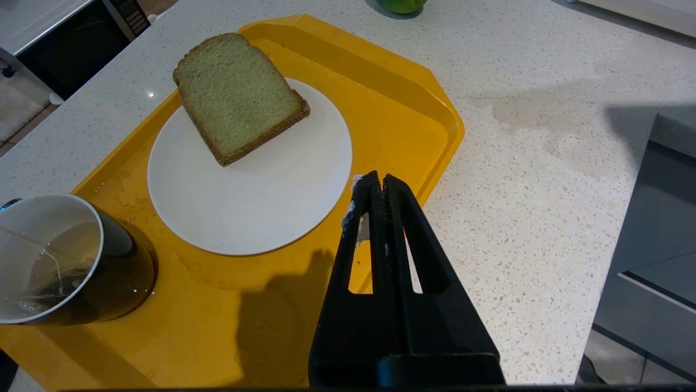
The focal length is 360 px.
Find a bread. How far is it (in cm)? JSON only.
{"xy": [236, 95], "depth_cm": 35.9}
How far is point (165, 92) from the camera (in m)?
0.405
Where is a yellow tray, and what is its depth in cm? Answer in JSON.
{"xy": [391, 103], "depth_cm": 39.7}
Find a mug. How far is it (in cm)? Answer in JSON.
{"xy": [60, 261], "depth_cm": 26.7}
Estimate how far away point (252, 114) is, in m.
0.354
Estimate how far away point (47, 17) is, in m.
1.203
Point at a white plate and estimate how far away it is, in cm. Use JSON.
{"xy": [261, 207], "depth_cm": 34.2}
